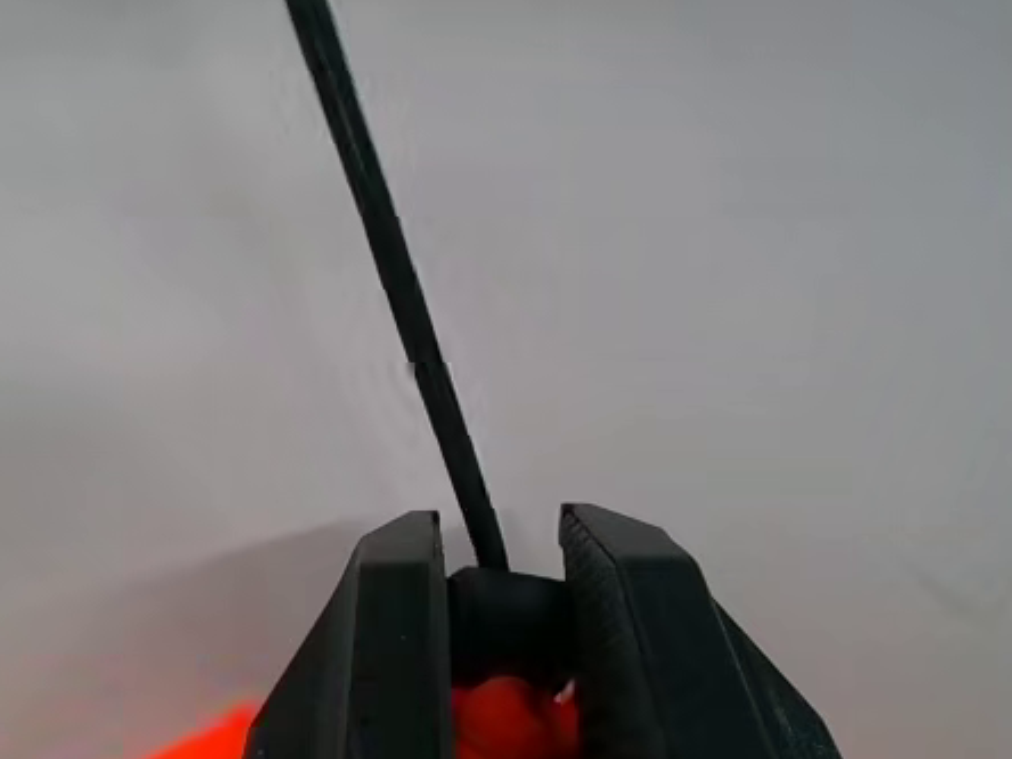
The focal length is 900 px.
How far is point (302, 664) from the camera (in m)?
0.073
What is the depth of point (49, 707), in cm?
9.4
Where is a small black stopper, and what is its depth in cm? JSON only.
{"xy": [507, 616], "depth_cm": 8.9}
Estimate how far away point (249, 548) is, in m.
0.106
